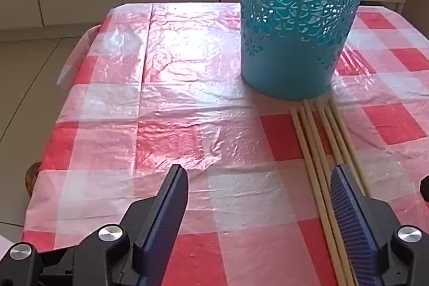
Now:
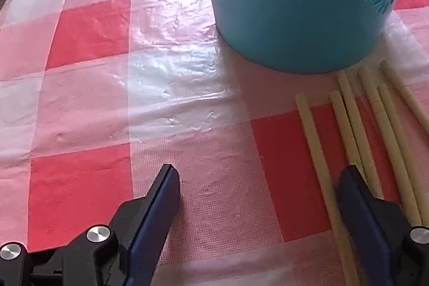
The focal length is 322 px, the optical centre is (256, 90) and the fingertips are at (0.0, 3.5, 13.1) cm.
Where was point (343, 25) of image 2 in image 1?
[306, 74]
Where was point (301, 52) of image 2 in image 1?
[286, 87]
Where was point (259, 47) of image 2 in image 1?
[265, 84]
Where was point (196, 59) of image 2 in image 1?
[229, 88]
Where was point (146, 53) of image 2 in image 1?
[201, 82]
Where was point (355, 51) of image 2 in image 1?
[313, 91]
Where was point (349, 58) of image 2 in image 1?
[310, 94]
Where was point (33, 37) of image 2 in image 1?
[127, 63]
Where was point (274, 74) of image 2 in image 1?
[271, 99]
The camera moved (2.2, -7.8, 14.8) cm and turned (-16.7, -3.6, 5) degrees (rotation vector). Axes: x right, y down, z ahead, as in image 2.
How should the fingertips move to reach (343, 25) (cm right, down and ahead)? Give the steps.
Match in image 1: (306, 74)
Lens distortion: small
Without the rotation = (306, 74) rotated by (16.7, 3.6, -5) degrees = (325, -31)
Parallax in y = -31 - 25 = -56 px
Pixels from centre = -31 - 90 = -121 px
Depth = (focal length · move down - pixels from centre · move ahead) / parallax = (322 · (-7.8) - (-121) · 14.8) / (-56) = (-2511.6 - (-1790.8)) / (-56) = -720.8 / (-56) = 12.9 cm
Right of the camera = (x - centre x) · depth / focal length = (343 - 256) · 12.9 / 322 = 3.5 cm
Down from the camera = (y - centre y) · depth / focal length = (25 - 90) · 12.9 / 322 = -2.6 cm
Offset = (right, down, depth) - fingertips = (3.5, -2.6, 12.9) - (0.0, 3.5, 13.1) = (3.5, -6.1, -0.2) cm
Between the fingers? no
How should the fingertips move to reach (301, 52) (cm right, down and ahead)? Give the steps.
Match in image 1: (286, 87)
Lens distortion: small
Without the rotation = (286, 87) rotated by (16.7, 3.6, -5) degrees = (304, -14)
Parallax in y = -14 - 52 = -66 px
Pixels from centre = -14 - 90 = -104 px
Depth = (focal length · move down - pixels from centre · move ahead) / parallax = (322 · (-7.8) - (-104) · 14.8) / (-66) = (-2511.6 - (-1539.2)) / (-66) = -972.4 / (-66) = 14.7 cm
Right of the camera = (x - centre x) · depth / focal length = (301 - 256) · 14.7 / 322 = 2.1 cm
Down from the camera = (y - centre y) · depth / focal length = (52 - 90) · 14.7 / 322 = -1.7 cm
Offset = (right, down, depth) - fingertips = (2.1, -1.7, 14.7) - (0.0, 3.5, 13.1) = (2.1, -5.2, 1.6) cm
Between the fingers? no
